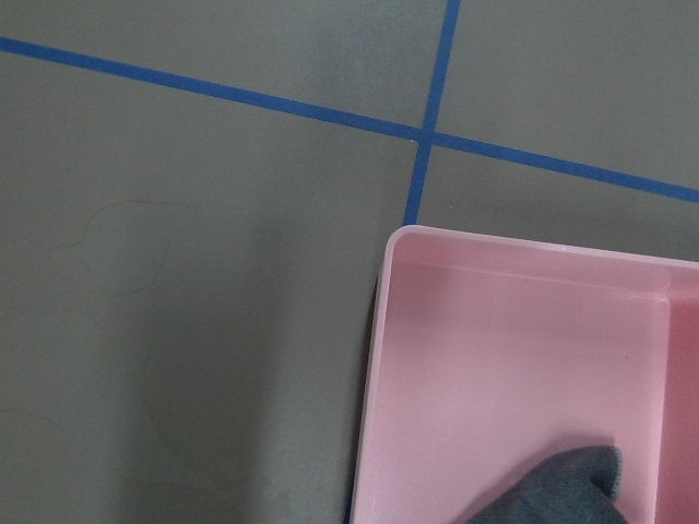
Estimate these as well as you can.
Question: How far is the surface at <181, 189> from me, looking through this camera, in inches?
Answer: about 14.6in

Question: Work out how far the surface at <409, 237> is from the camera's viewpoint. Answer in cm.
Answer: about 28.8cm

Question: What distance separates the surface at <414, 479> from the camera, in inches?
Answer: about 14.3in

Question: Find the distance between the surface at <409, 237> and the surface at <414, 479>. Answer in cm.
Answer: about 18.8cm

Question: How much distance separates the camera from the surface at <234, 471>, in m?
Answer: about 0.358m

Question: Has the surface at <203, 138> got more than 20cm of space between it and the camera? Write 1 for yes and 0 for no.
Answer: 1

